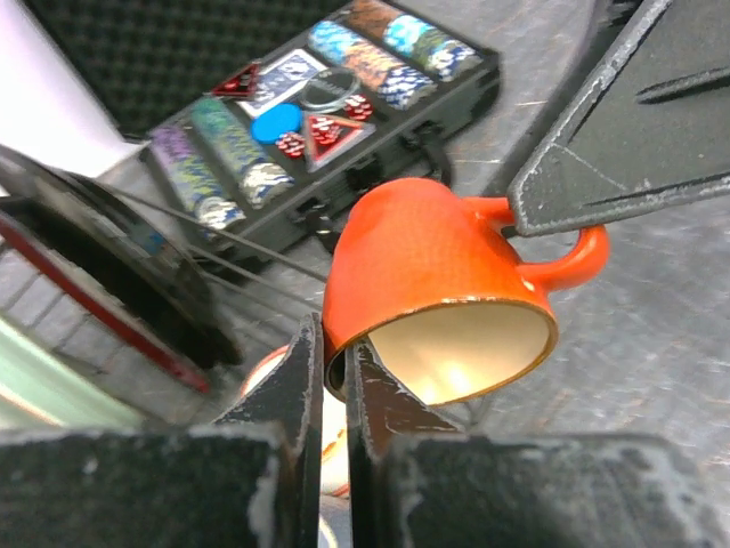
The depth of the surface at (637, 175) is 108 millimetres.
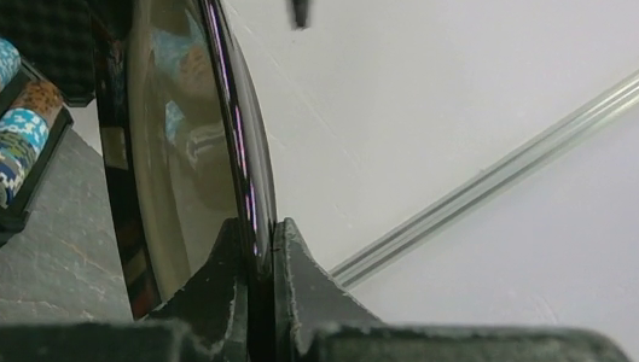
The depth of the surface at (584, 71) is 729 millimetres.
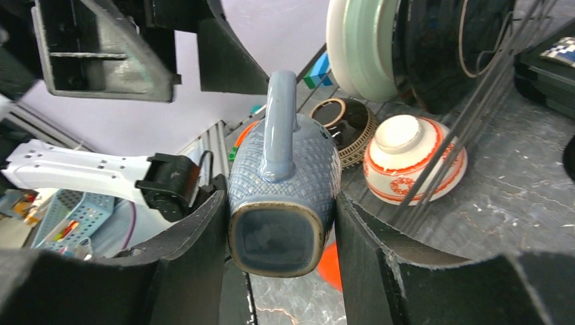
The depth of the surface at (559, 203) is 266 millimetres.
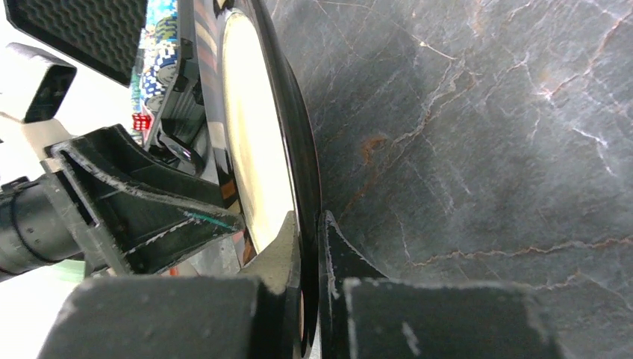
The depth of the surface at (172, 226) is 219 millimetres.
